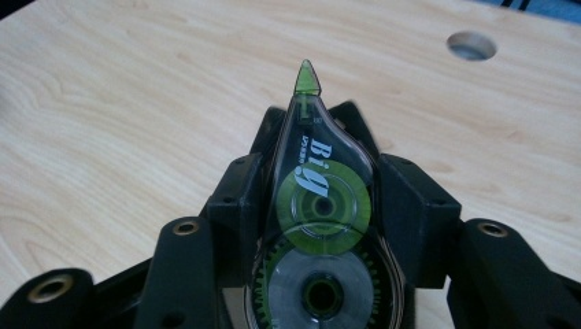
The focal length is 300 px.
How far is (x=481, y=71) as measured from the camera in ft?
0.981

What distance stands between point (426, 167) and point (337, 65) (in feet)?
0.472

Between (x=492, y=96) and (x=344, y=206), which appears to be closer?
(x=344, y=206)

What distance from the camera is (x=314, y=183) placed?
0.083 metres

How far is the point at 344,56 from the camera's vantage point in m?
0.323

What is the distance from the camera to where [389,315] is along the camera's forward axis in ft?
0.257

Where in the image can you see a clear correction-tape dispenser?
(319, 206)

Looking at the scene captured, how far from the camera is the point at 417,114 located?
0.275 metres

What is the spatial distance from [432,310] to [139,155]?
0.262 meters

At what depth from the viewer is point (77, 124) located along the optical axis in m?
0.293

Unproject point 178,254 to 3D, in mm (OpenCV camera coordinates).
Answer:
(-22, 18, 59)

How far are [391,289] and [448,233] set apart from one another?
0.86 inches

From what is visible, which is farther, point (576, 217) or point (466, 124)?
point (466, 124)

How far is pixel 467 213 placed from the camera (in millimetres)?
222

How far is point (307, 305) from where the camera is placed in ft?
0.249

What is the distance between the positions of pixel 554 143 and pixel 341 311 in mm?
279

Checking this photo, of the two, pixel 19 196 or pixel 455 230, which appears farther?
pixel 19 196

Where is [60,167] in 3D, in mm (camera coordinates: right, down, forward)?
(-206, 3, 266)
